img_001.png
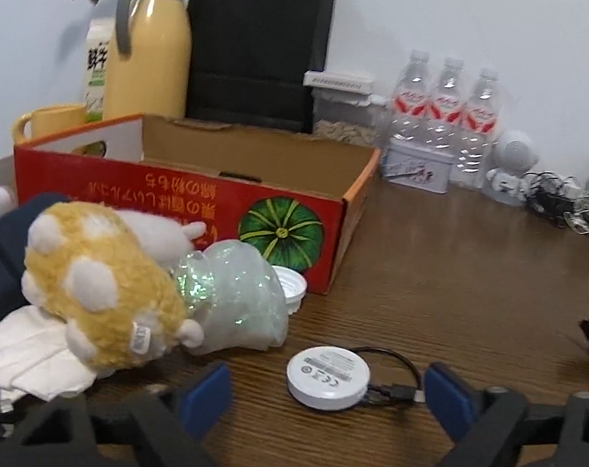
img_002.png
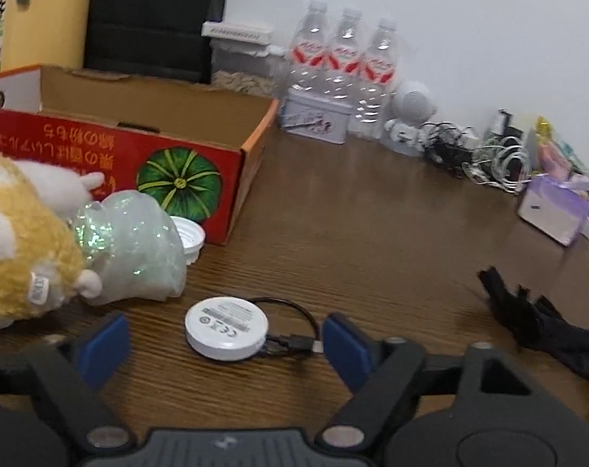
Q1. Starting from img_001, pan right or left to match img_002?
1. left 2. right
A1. 2.

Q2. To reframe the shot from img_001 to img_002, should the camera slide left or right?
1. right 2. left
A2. 1.

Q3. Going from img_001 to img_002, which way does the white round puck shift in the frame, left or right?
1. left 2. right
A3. 1.

